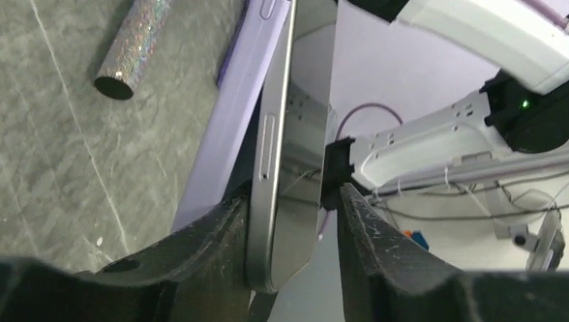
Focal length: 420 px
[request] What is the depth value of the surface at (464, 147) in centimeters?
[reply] I'd say 47.4 cm.
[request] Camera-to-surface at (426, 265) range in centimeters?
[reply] The depth is 7.5 cm.
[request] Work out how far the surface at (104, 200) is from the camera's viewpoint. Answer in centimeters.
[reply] Maybe 41.6 cm.
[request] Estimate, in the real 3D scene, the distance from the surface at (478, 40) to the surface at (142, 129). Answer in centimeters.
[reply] I'd say 35.4 cm.
